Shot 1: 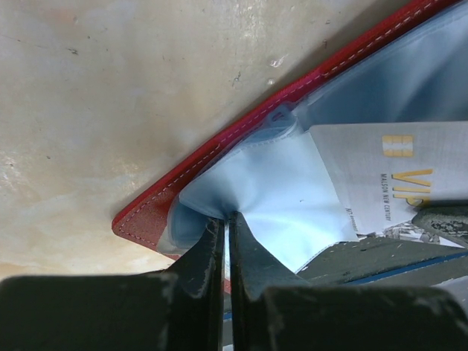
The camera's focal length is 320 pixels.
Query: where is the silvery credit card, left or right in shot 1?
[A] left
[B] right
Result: B
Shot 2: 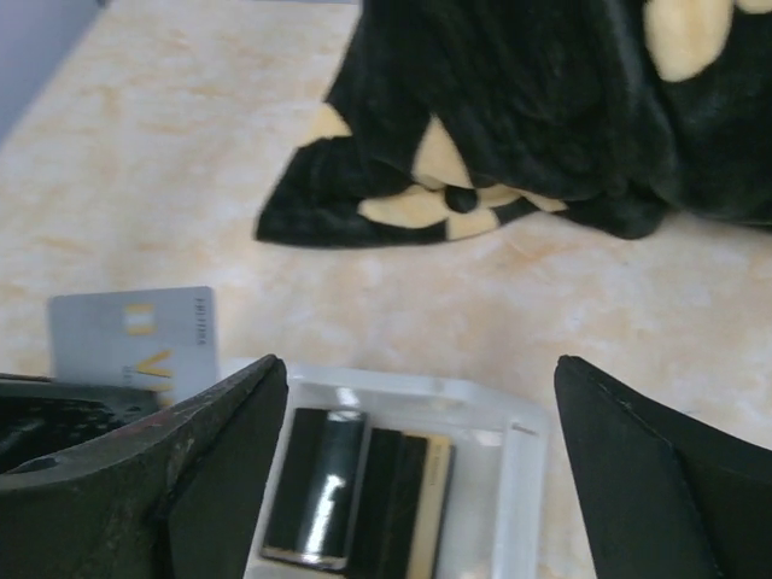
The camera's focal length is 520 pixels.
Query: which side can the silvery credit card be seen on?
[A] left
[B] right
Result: A
